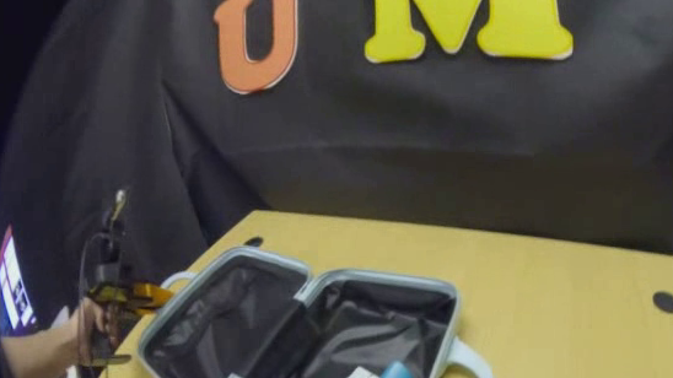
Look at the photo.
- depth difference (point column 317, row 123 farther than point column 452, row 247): 12.5 cm
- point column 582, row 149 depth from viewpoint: 62.2 cm
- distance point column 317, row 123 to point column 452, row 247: 41.2 cm
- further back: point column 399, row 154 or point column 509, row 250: Point column 399, row 154
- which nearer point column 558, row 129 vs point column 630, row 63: Point column 630, row 63
